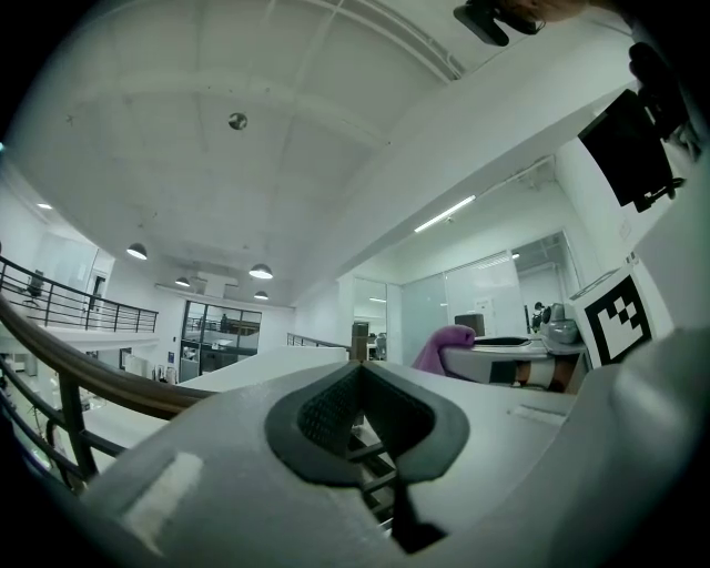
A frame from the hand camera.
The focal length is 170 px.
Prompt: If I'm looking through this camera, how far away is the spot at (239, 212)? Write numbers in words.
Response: Three hundred eleven centimetres.

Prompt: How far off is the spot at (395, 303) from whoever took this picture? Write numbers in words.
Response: Three hundred eighty-three centimetres.

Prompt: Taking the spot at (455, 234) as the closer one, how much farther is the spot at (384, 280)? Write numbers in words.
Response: Ninety-six centimetres.

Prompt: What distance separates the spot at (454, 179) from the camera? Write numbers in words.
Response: Ninety-seven centimetres.

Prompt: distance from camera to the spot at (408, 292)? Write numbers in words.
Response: Three hundred seventy-six centimetres.

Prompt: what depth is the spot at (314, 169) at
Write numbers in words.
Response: Two hundred thirty-six centimetres.

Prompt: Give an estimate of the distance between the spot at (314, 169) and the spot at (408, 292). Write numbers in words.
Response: Three hundred twelve centimetres.

